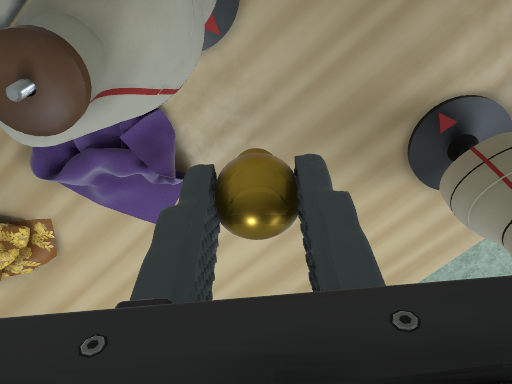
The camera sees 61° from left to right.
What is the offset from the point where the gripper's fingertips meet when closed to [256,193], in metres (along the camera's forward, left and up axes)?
(-0.024, 0.000, -0.004)

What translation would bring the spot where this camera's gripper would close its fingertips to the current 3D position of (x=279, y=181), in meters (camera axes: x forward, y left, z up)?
(-0.021, -0.007, 0.000)

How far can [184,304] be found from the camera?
7.8 centimetres

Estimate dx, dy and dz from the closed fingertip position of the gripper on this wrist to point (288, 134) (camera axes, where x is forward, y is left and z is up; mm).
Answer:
(449, -45, 77)

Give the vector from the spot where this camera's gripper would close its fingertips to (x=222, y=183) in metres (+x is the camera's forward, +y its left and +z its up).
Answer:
(-0.018, 0.011, -0.001)

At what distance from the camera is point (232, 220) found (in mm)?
145

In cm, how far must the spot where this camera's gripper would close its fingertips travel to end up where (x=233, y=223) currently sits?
2.4

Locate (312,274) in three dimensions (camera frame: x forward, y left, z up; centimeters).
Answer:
(10.9, -1.4, -2.1)

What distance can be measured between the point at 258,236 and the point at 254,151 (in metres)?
0.037

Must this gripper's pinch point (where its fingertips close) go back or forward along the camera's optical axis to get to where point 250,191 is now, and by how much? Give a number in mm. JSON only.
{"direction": "back", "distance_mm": 24}

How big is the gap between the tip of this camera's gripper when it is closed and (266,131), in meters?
0.454

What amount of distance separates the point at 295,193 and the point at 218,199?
1.03 inches

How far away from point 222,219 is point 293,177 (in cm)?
2.8

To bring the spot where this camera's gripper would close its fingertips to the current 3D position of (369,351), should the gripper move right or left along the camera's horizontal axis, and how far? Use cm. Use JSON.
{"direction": "right", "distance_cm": 1.7}

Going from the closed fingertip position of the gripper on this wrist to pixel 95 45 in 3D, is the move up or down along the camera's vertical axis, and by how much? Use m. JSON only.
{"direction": "up", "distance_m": 0.059}

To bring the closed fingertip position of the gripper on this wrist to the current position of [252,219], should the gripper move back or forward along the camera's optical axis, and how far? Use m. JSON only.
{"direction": "back", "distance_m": 0.022}

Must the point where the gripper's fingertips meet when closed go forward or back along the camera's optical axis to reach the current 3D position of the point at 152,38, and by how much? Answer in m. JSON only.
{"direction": "forward", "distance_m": 0.044}

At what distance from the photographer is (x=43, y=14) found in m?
0.182

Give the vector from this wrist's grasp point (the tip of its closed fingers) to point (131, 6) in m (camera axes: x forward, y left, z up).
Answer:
(0.030, 0.055, 0.079)

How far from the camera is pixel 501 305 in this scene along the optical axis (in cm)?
7.0
